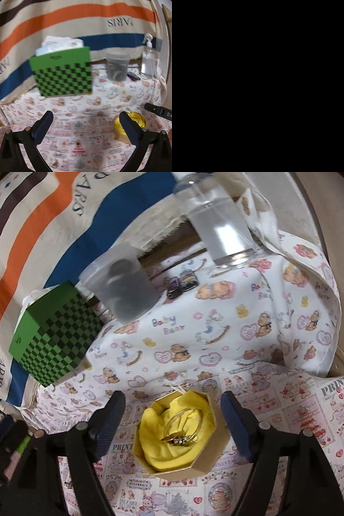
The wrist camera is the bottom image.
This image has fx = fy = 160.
distance camera to the gold octagonal box at pixel (182, 434) ... 190mm
estimated depth of the printed tablecloth at pixel (227, 341) ... 213mm
the surface at (127, 364) → the surface at (227, 330) length ... 164mm
depth of the surface at (66, 240) ... 211mm
